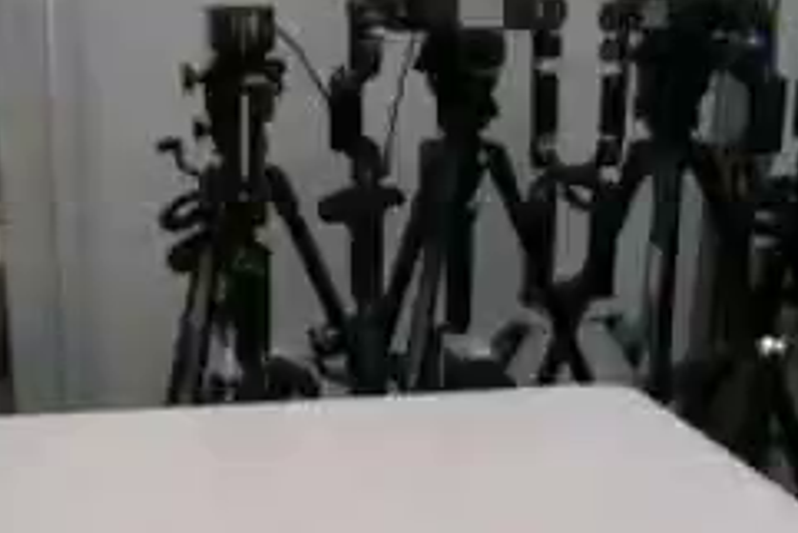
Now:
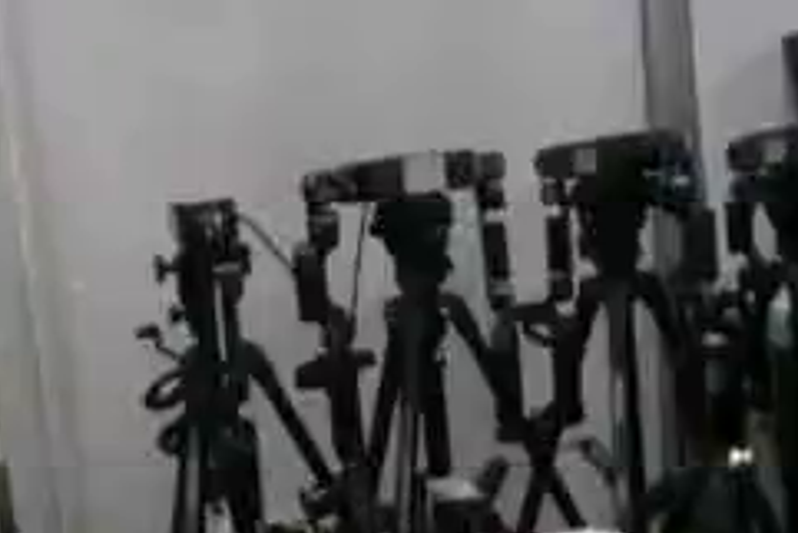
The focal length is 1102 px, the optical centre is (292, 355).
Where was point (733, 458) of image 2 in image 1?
[764, 347]
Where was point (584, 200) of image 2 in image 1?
[647, 57]
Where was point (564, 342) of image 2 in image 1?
[603, 210]
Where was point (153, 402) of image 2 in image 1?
[169, 222]
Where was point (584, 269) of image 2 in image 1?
[637, 132]
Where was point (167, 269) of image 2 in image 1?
[195, 79]
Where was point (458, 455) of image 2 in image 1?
[478, 312]
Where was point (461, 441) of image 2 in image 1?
[484, 298]
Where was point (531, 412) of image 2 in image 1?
[559, 279]
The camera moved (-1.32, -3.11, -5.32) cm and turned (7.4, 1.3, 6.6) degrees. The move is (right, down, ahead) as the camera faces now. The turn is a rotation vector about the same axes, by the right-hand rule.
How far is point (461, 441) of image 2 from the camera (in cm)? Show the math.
Match in image 1: (484, 298)
Lens distortion: small
With the camera's turn undone = (484, 298) rotated by (-7.4, -1.3, -6.6) degrees = (459, 420)
Disparity in y = 420 - 441 = -21 px
Pixels from centre = 420 - 355 = 65 px
Depth = (focal length * move down - pixels from centre * move ahead) / disparity = (1102 * (-3.11) - 65 * (-5.32)) / (-21) = (-3427.22 - (-345.8)) / (-21) = -3081.42 / (-21) = 146.7 cm
